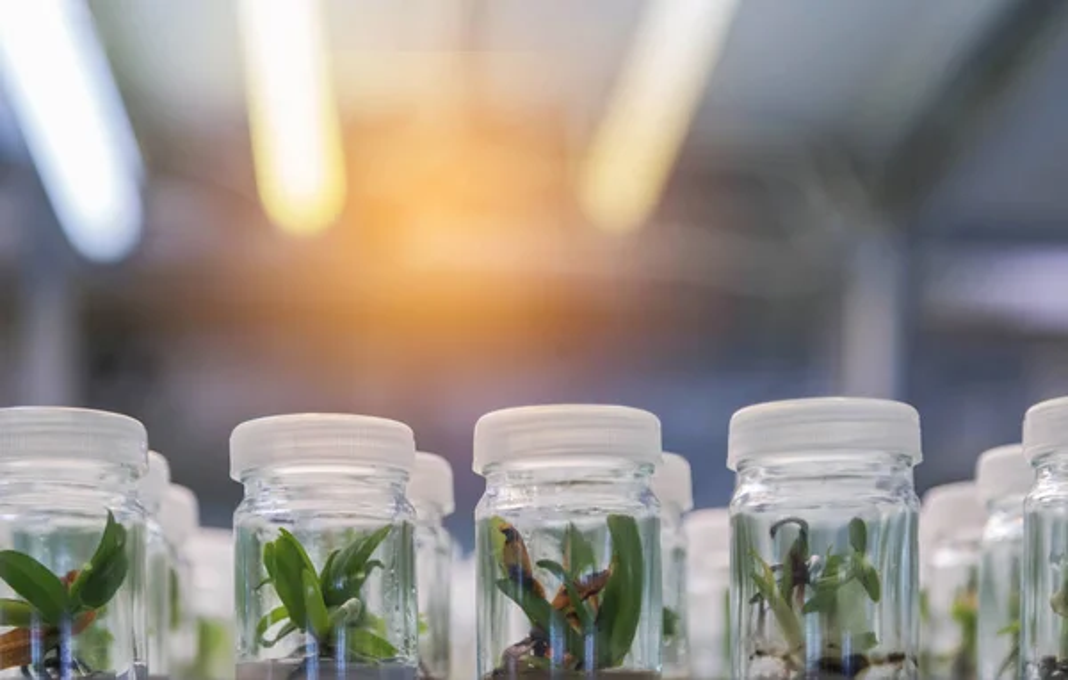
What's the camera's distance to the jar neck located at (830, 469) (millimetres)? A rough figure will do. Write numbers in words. six hundred five millimetres
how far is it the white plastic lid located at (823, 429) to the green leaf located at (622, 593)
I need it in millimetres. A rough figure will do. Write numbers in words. eighty-three millimetres
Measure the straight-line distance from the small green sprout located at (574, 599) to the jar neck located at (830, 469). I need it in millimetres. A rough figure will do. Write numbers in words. ninety-three millimetres
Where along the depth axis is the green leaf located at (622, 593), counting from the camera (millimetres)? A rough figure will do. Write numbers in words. six hundred millimetres
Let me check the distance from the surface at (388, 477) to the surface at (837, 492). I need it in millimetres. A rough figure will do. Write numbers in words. one hundred forty-eight millimetres
